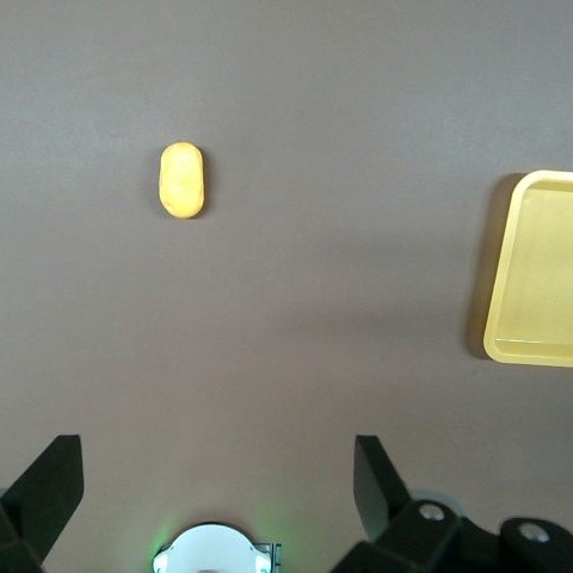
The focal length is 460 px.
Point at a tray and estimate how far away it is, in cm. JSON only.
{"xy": [559, 297], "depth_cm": 63.9}
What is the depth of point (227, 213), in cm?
61.5
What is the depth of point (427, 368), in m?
0.66
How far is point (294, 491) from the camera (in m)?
0.70
